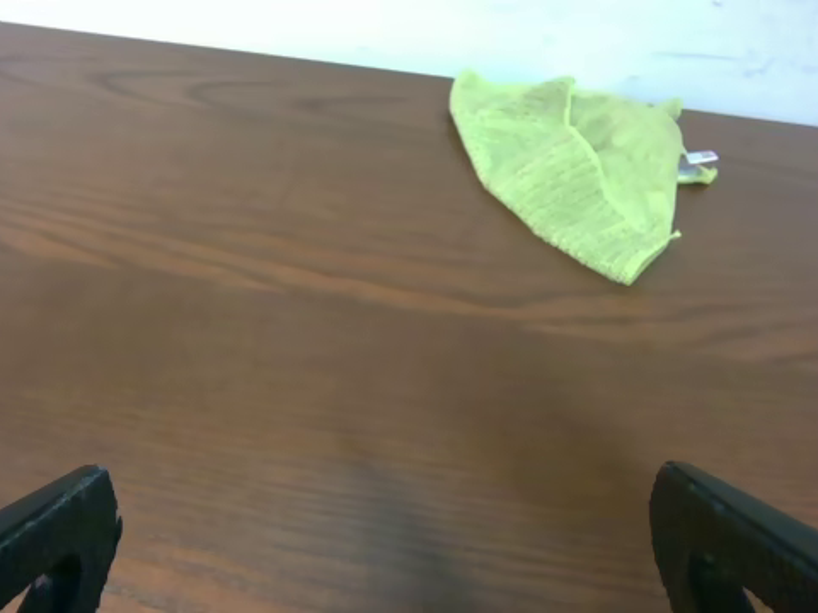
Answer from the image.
Relative to the claw's center line in the wrist camera, how far up or down is the cloth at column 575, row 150? Target offset 0.7 centimetres up.
How far should the end effector advance along its axis to be level with the cloth? Still 33.7 centimetres.
I need the approach-axis distance from the fingertips to the white tag. Roughly 37.2 centimetres.
Does reaching the cloth mean moving the hand left or right? I'd say right.
